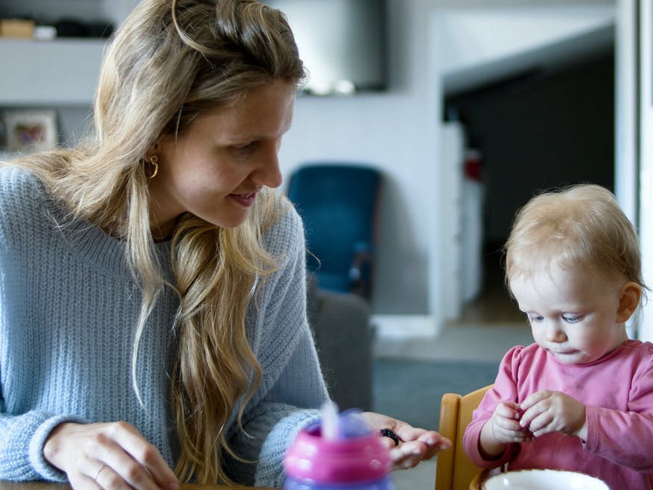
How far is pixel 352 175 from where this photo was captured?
5085 mm

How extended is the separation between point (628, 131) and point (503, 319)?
75.0 inches

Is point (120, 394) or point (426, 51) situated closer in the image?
point (120, 394)

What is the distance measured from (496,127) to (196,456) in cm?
804

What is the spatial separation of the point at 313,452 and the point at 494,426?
0.41 metres

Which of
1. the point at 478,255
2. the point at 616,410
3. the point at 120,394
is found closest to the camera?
the point at 616,410

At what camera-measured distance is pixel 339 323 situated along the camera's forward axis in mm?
2883

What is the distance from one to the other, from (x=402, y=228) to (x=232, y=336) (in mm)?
4047

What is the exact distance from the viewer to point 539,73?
7216 millimetres

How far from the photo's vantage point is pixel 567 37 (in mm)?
5256

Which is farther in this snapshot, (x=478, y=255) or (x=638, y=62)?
(x=478, y=255)

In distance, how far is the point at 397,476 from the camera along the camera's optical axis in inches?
115

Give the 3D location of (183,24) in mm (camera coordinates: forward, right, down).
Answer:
(1093, -184, -284)

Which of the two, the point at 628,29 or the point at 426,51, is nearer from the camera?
the point at 628,29

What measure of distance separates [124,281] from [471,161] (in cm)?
528

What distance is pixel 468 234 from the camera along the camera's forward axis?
20.2ft

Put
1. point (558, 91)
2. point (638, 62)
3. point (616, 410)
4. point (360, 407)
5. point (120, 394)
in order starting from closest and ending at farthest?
1. point (616, 410)
2. point (120, 394)
3. point (360, 407)
4. point (638, 62)
5. point (558, 91)

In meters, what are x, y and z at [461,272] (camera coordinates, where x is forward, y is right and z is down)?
(6.08, 0.97, 0.20)

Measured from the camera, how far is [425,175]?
5.13m

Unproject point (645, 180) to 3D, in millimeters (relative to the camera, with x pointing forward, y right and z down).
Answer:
(2887, 1088, -220)

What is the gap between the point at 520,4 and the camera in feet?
16.1

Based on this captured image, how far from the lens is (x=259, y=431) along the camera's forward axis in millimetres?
1236

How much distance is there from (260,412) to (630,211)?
290 centimetres
